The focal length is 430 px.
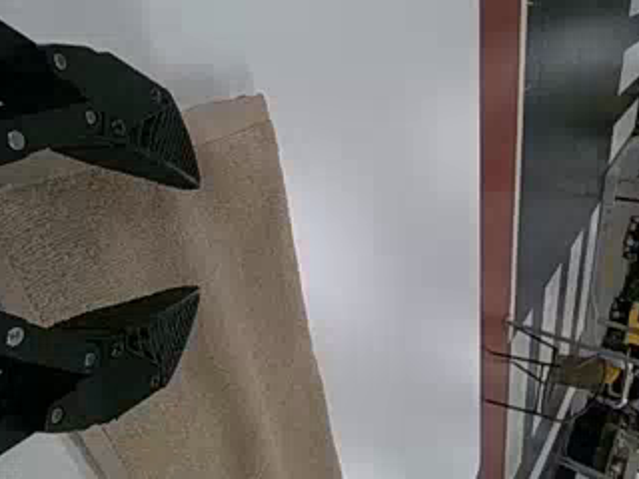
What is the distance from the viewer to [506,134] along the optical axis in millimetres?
2763

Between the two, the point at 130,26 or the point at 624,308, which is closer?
the point at 130,26

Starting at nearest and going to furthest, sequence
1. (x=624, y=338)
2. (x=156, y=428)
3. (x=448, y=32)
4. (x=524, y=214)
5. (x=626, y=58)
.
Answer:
1. (x=156, y=428)
2. (x=448, y=32)
3. (x=524, y=214)
4. (x=626, y=58)
5. (x=624, y=338)

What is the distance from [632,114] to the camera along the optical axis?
20.242 feet

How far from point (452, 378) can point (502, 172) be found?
2537 mm

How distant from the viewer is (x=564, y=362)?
3.087 meters

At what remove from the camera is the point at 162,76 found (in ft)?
0.747

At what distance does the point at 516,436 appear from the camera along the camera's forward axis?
4256 mm

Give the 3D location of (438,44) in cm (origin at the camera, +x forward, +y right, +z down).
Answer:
(41.3, 11.6, -19.0)

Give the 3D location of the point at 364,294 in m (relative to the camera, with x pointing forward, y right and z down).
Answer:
(0.400, 0.042, 0.051)

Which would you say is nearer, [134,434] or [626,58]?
[134,434]

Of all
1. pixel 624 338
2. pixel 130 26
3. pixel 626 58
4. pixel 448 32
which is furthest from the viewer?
pixel 624 338

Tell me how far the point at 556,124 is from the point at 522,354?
2.038m

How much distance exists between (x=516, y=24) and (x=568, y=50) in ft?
3.905

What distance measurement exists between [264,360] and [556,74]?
3806 millimetres

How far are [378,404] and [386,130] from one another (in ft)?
0.929

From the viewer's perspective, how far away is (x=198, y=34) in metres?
0.237

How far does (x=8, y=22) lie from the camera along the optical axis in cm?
18.0

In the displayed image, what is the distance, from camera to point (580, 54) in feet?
12.035

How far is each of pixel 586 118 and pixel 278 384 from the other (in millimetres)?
4931

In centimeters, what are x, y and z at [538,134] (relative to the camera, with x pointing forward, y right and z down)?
(317.7, 166.9, -80.2)

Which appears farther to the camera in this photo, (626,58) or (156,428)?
(626,58)

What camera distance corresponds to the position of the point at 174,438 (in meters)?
0.258
